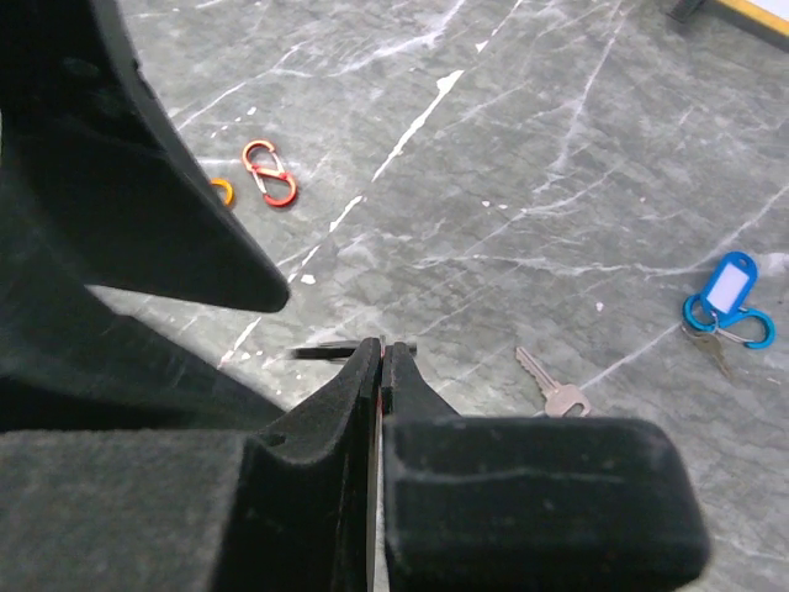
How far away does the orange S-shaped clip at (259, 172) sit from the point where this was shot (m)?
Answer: 0.319 metres.
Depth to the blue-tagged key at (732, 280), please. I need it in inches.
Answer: 11.0 inches.
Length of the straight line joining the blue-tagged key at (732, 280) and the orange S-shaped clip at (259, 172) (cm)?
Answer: 29.8 centimetres.
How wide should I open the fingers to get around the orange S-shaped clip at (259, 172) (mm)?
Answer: 21 millimetres.
